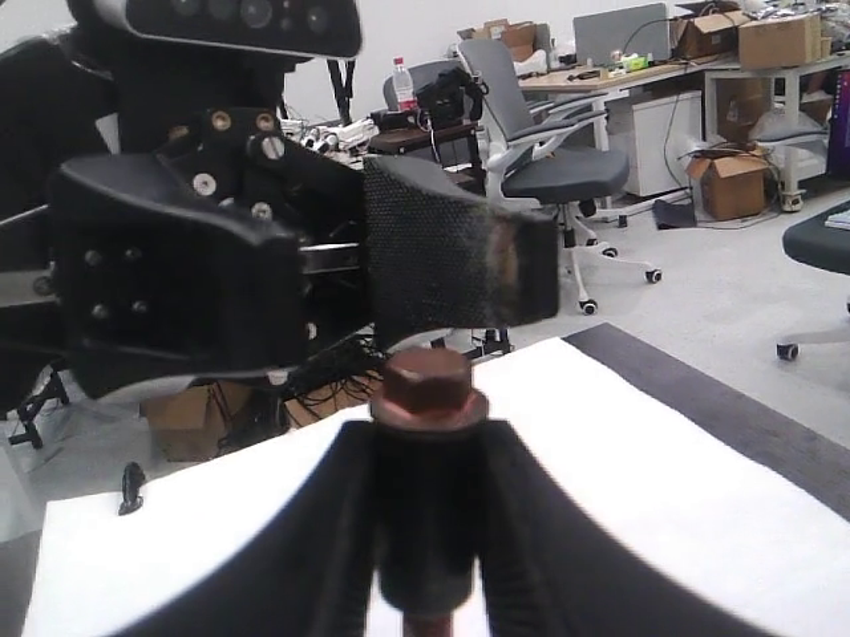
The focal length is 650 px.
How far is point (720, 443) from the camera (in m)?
0.58
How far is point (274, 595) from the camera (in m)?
0.07
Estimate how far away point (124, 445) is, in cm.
231.4
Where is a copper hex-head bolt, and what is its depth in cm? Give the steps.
Location: (426, 394)
Endpoints: (379, 389), (474, 389)
Span in the image = 474 − 379 = 95 px
Real span ≈ 1.6 cm
Distance = focal length × real span / span in the image = 650 × 1.6 / 95 = 10.9 cm
